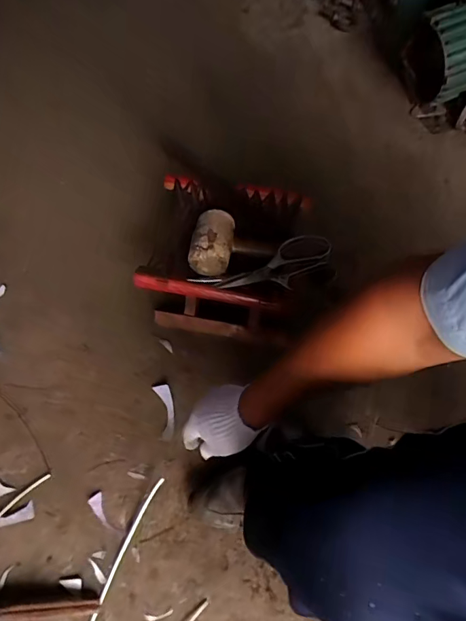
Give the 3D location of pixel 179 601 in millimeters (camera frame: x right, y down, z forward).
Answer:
(-87, 474, 692)

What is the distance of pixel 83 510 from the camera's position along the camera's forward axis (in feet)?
2.470

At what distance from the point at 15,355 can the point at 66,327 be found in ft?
0.384

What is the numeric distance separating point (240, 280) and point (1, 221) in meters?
0.658

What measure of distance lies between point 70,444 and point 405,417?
1.999 ft

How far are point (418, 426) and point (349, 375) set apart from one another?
394mm

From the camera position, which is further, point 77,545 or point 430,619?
point 77,545

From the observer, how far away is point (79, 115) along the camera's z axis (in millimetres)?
1175

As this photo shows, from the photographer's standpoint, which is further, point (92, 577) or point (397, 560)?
point (92, 577)

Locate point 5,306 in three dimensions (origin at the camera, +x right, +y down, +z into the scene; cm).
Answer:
(-49.3, -0.8, 92.0)

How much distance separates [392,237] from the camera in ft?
3.351

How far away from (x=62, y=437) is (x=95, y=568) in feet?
0.760

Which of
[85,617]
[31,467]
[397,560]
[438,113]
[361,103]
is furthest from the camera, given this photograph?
[361,103]

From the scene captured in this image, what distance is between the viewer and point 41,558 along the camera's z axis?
0.724 m

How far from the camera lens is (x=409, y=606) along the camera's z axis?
27.2 cm

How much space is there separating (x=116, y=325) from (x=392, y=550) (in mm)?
700

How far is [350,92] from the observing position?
1.098 metres

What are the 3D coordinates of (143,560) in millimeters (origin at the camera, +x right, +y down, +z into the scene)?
(-151, 423, 719)

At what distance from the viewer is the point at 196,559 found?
721 millimetres

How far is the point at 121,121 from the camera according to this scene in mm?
1098

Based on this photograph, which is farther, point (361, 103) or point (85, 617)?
point (361, 103)

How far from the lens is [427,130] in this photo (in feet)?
3.317

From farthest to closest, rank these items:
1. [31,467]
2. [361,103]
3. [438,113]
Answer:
[361,103] > [438,113] > [31,467]
